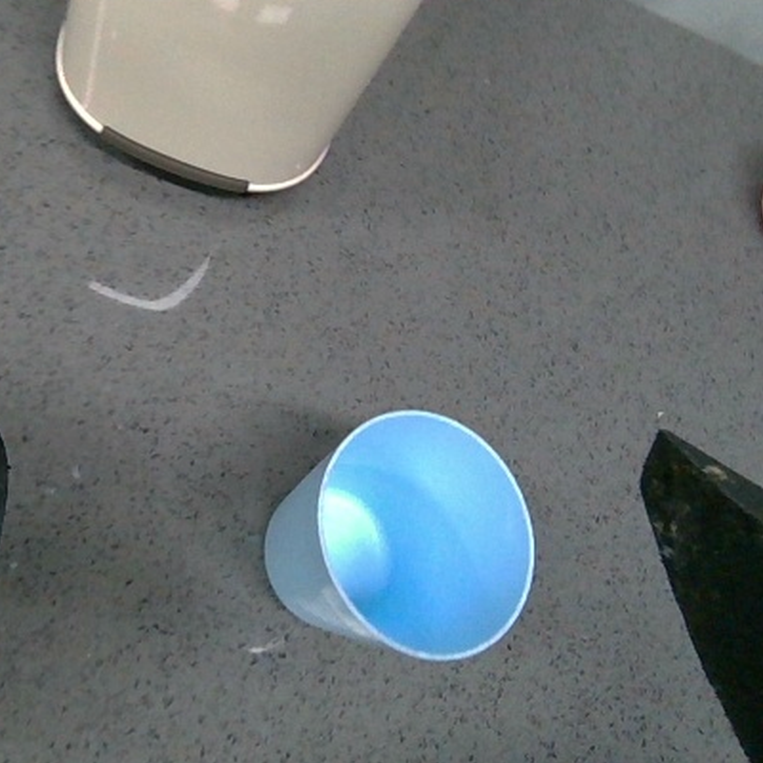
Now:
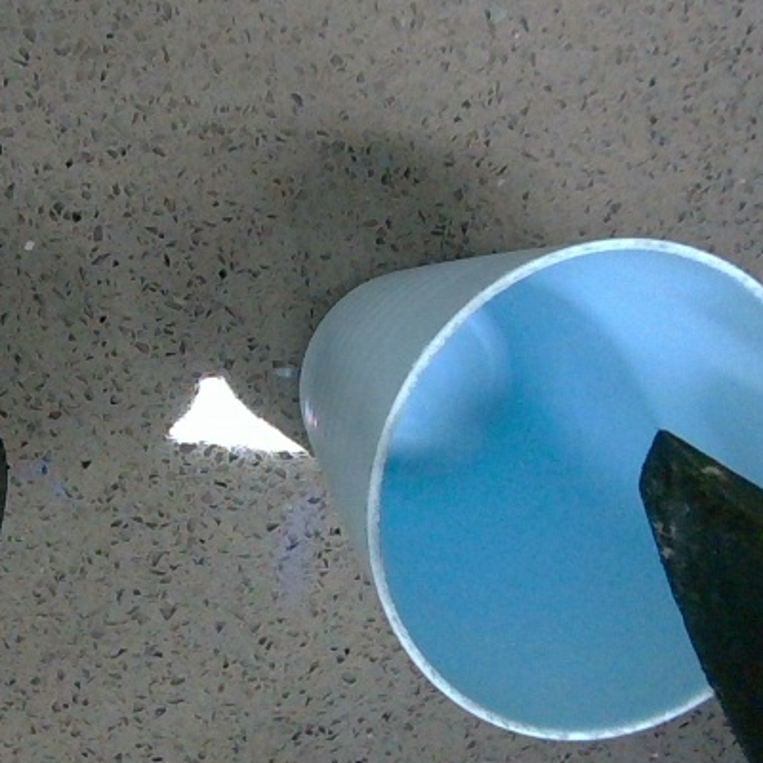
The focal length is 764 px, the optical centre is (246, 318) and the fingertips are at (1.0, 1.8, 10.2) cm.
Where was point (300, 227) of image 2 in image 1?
[268, 454]
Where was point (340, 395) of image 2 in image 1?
[290, 537]
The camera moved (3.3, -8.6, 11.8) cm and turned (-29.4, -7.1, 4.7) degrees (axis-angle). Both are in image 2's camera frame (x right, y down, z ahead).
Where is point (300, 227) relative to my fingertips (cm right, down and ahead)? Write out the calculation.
Same point in image 1: (268, 454)
Lens distortion: small
Corrected for the turn = (268, 454) rotated by (29.4, 7.1, -4.7) degrees = (363, 43)
Parallax in y = 43 - 227 = -184 px
Pixels from centre = 43 - 318 = -275 px
Depth = (focal length * move down - pixels from centre * move ahead) / parallax = (764 * (-8.6) - (-275) * 11.8) / (-184) = (-6570.4 - (-3245)) / (-184) = -3325.4 / (-184) = 18.1 cm
Right of the camera = (x - centre x) * depth / focal length = (300 - 246) * 18.1 / 764 = 1.3 cm
Down from the camera = (y - centre y) * depth / focal length = (227 - 318) * 18.1 / 764 = -2.2 cm
Offset = (right, down, depth) - fingertips = (1.3, -2.2, 18.1) - (1.0, 1.8, 10.2) = (0.3, -4.0, 7.9) cm
Would closing now pinch that exact spot? no
